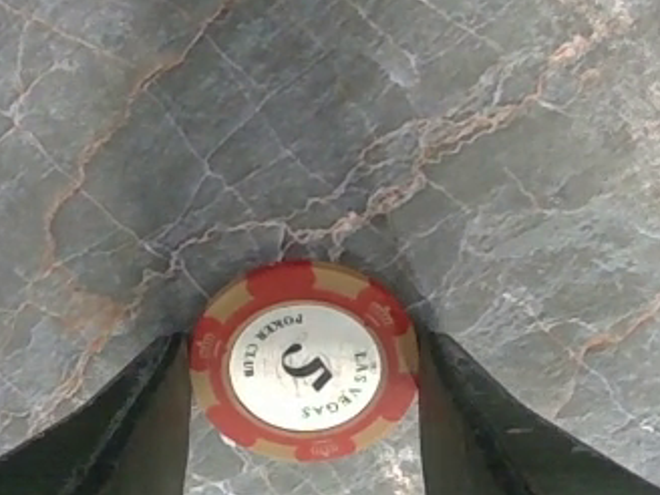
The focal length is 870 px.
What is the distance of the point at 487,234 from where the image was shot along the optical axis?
14.2 centimetres

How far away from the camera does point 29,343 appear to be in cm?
14.9

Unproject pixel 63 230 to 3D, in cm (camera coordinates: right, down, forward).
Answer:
(-4.3, -0.3, 14.0)

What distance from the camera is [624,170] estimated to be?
0.14 meters

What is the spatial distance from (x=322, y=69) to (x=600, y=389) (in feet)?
0.25

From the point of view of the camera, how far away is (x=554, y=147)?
13.5cm

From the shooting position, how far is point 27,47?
127mm

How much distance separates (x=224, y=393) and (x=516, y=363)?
0.05m

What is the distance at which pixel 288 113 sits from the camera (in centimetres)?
13.2

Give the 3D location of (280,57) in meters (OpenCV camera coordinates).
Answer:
(-0.007, -0.028, 0.128)

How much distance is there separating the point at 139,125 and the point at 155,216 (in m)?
0.01

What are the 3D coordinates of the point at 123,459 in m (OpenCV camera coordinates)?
(-0.022, 0.022, 0.091)

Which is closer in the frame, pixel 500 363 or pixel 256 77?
pixel 256 77

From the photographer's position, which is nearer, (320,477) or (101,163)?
(101,163)

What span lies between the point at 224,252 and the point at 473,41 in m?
0.05

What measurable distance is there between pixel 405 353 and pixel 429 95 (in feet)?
0.14

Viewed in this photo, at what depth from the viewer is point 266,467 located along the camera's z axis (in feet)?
0.53

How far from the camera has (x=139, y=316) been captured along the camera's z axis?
0.15m

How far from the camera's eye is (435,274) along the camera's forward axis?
0.475 feet

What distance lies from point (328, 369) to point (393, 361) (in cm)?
1.1

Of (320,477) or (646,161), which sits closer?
(646,161)
